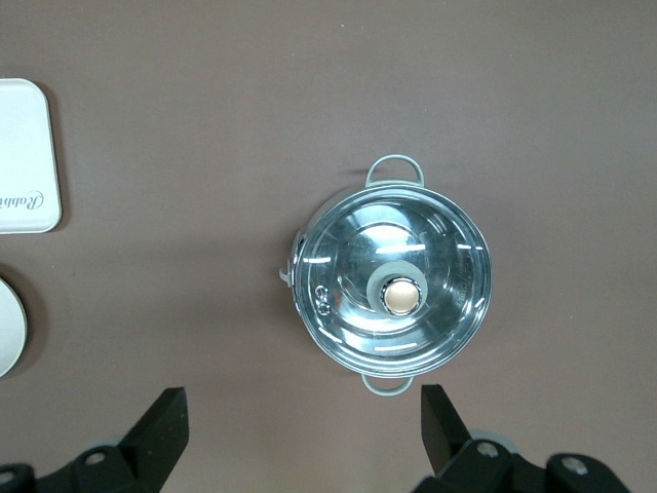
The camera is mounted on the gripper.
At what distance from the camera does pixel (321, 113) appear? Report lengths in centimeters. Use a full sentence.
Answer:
Along the camera's viewing axis, pixel (321, 113) is 57.8 centimeters out.
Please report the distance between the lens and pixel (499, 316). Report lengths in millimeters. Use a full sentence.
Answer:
From the viewpoint of this photo, pixel (499, 316) is 622 millimeters away.
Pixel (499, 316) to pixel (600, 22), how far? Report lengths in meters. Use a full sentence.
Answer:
The vector from pixel (499, 316) to pixel (600, 22) has a length of 0.450 meters.
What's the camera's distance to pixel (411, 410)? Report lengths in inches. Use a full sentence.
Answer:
Pixel (411, 410) has a depth from the camera of 25.3 inches.
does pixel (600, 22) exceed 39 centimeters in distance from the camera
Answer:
Yep.
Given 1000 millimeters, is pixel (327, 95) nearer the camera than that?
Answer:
Yep.
